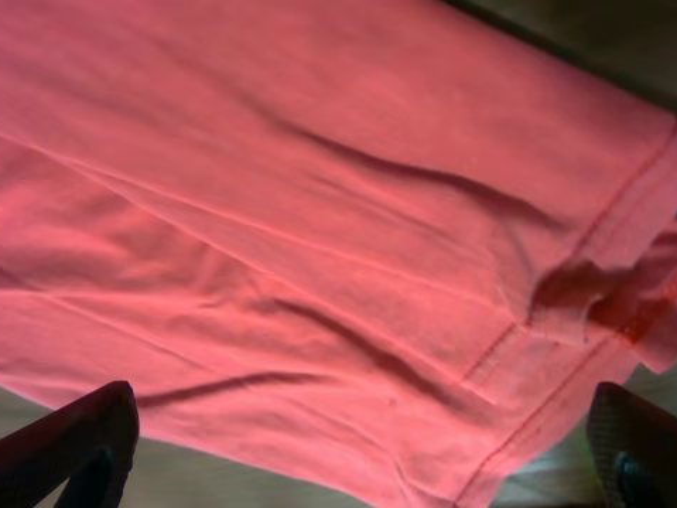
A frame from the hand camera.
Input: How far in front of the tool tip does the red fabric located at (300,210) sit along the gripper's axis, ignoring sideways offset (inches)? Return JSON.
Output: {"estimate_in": 4.0}
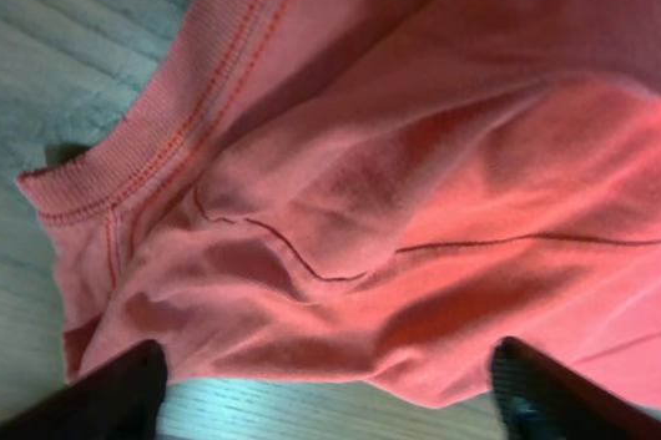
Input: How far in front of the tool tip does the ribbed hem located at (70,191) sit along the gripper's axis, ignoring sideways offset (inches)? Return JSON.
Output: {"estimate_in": 1.8}
